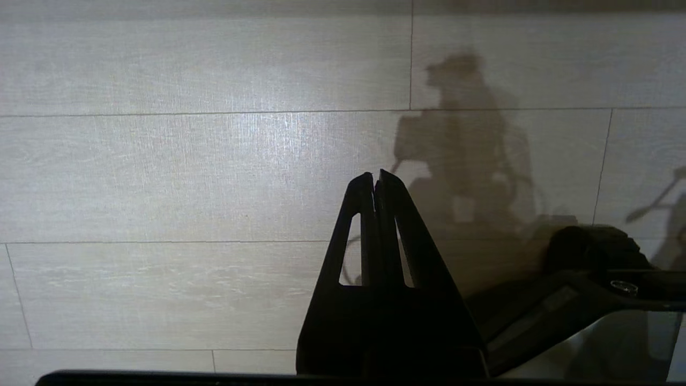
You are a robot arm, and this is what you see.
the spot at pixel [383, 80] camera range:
490 millimetres
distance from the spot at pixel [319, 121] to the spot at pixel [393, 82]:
118 millimetres
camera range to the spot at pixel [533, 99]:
490 millimetres
